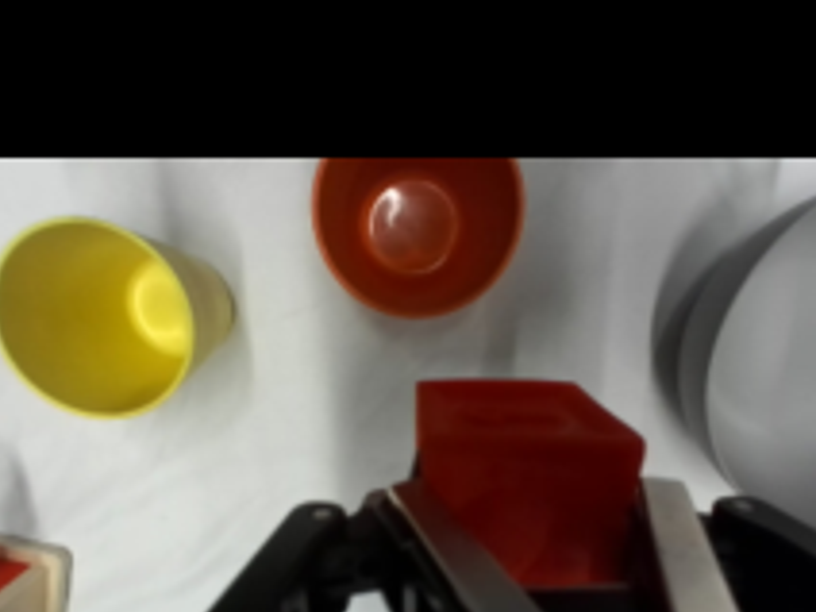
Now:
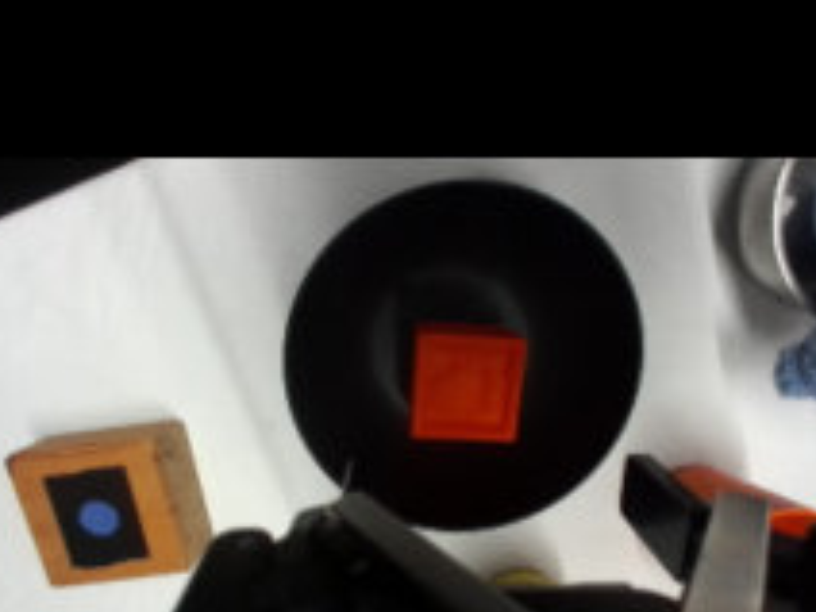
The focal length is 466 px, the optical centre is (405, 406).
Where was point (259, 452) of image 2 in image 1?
out of view
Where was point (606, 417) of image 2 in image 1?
out of view
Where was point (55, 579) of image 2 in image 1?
out of view
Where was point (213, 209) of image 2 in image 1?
out of view
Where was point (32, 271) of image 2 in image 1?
out of view
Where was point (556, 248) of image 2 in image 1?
out of view
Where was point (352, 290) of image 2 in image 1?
out of view
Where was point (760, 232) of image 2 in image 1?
out of view
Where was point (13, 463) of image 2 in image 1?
out of view
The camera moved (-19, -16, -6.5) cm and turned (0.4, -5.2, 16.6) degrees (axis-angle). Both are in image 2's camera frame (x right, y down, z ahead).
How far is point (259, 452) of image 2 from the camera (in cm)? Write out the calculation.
Same point in image 1: out of view, so can't triangulate
Estimated depth ≈ 30.4 cm
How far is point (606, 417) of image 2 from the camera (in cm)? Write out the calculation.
Same point in image 1: out of view, so can't triangulate
Estimated depth ≈ 24.1 cm
